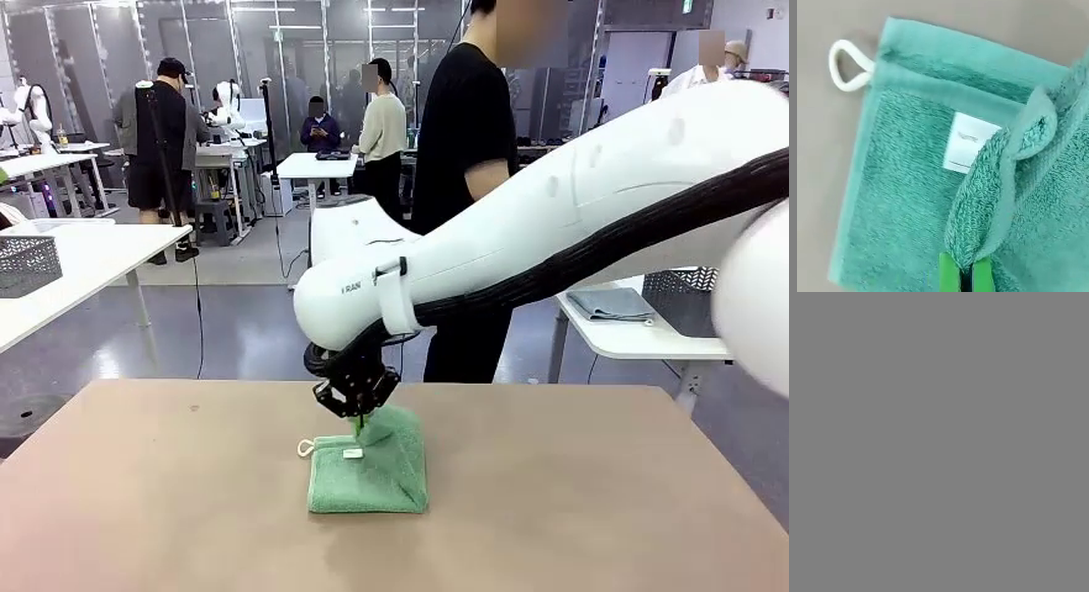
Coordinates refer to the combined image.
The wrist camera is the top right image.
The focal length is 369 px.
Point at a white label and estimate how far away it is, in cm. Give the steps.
Location: (968, 140)
Endpoints: (959, 172), (978, 119)
Apparent size = sqrt((978 - 959)^2 + (172 - 119)^2) = 56 px
True size: about 3.2 cm
Distance from the camera = focal length * true size / apparent size = 369 * 3.2 / 56 = 21.1 cm
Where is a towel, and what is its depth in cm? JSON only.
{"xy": [1072, 187], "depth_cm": 20.6}
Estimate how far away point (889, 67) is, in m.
0.197
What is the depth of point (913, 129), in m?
0.206
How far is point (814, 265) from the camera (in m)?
0.242
